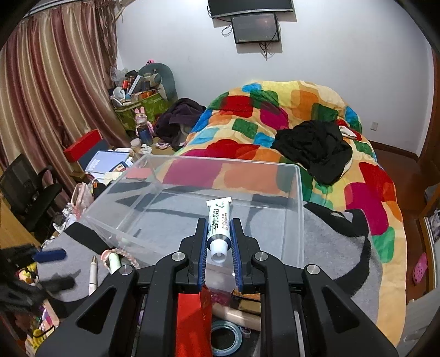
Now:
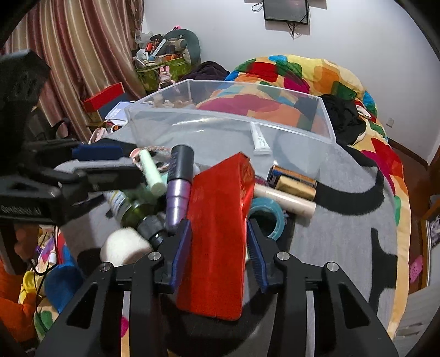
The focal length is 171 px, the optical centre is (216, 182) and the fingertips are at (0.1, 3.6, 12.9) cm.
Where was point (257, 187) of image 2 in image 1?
[217, 308]
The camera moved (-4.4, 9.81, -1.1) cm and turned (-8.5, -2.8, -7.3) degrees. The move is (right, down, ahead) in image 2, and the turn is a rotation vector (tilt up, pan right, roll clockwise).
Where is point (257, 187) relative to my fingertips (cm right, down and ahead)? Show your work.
Same point in image 1: (217, 308)
Lens distortion: too large to triangulate
Estimated depth: about 16.0 cm
Right of the camera = (x - centre x) * depth / focal length = (257 - 216) * 16.0 / 171 = 3.8 cm
Down from the camera = (y - centre y) * depth / focal length = (187 - 182) * 16.0 / 171 = 0.5 cm
From the fingertips = (right, down, depth) - fingertips = (3.8, 0.5, 16.0) - (0.1, 3.6, 12.9) = (3.7, -3.1, 3.1) cm
Would the fingertips close on that exact spot? no
